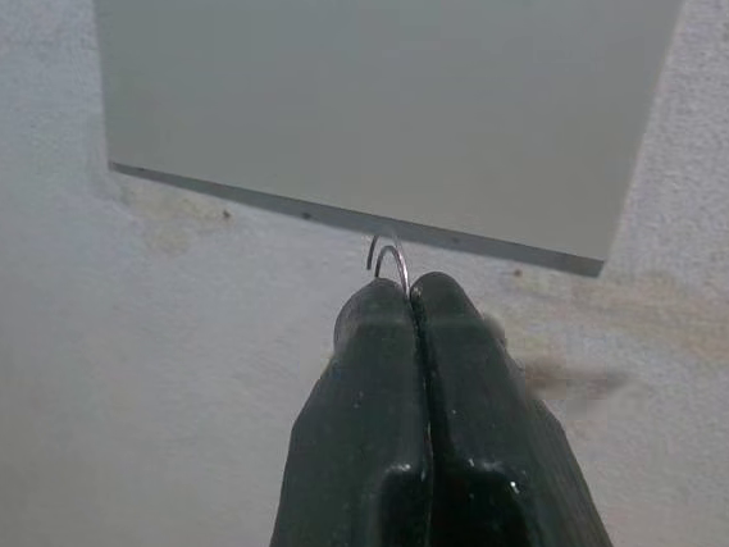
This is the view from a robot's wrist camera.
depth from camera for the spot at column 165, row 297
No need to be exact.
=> About 0.33 m.
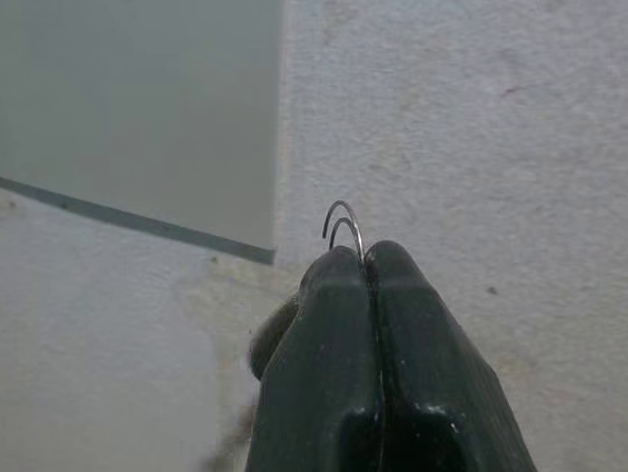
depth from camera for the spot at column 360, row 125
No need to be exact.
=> About 0.17 m.
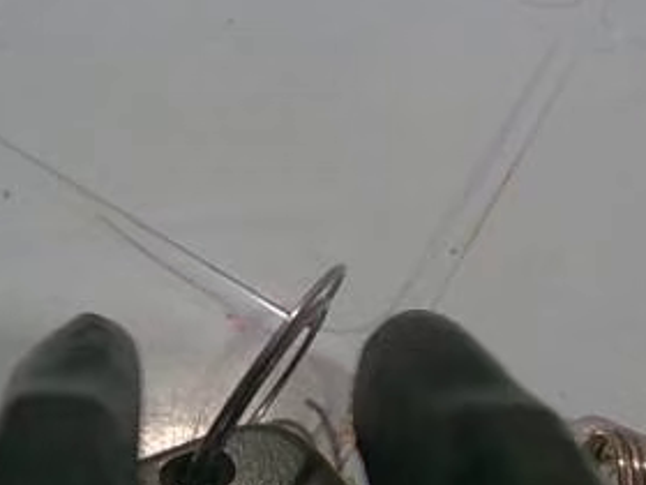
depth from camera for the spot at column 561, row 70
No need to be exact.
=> About 0.19 m.
